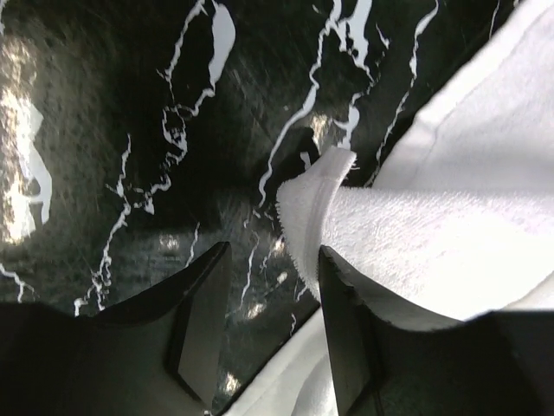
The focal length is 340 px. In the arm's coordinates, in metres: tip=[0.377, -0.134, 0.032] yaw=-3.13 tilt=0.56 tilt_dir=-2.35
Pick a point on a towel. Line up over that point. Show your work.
Towel: at (451, 229)
Spot straight below the gripper: (255, 230)
Offset right in the image ≈ 0.091 m
Offset up in the image ≈ 0.001 m
Image right, in the arm's axes = (cos(yaw), sin(yaw)) = (cos(-3.13), sin(-3.13)) = (-1.000, -0.012)
Image up, in the arm's axes = (-sin(yaw), cos(yaw)) = (0.012, -1.000)
Move = offset right × image right + offset up × image up = 0.091 × (-1.000, -0.012) + 0.001 × (0.012, -1.000) = (-0.091, -0.002) m
Target = tip + move = (0.377, -0.134) + (-0.091, -0.002) = (0.286, -0.136) m
Length of the move = √((-0.091)² + (-0.002)²) = 0.091 m
Lined up to begin with (within 0.02 m)? 0.091 ≥ 0.02, so no
